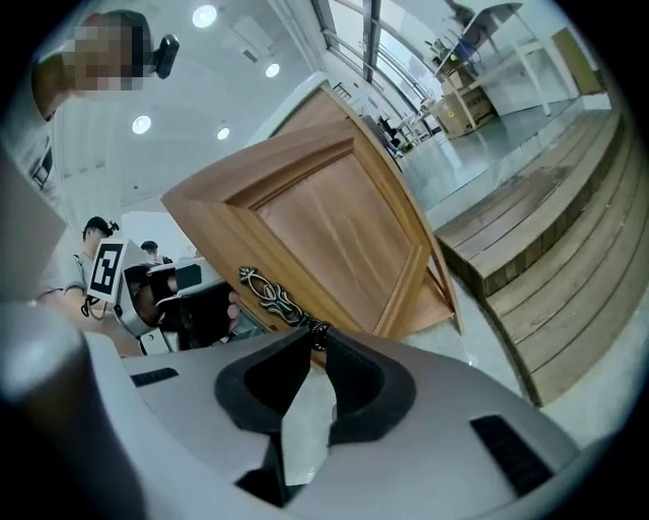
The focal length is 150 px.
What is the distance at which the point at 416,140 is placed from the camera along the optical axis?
3181mm

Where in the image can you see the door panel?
(325, 234)

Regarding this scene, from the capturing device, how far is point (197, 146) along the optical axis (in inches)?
160.94

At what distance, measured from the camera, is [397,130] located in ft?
11.30

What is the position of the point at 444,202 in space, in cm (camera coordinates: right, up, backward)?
(52.4, 22.7, -53.8)

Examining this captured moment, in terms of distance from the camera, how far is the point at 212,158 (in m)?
5.08

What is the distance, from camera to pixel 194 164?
465.0 centimetres

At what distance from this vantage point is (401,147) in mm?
3810

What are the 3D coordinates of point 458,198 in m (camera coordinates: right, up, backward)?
(0.585, 0.244, -0.508)

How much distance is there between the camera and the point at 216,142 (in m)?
4.54

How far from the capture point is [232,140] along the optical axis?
4.92m
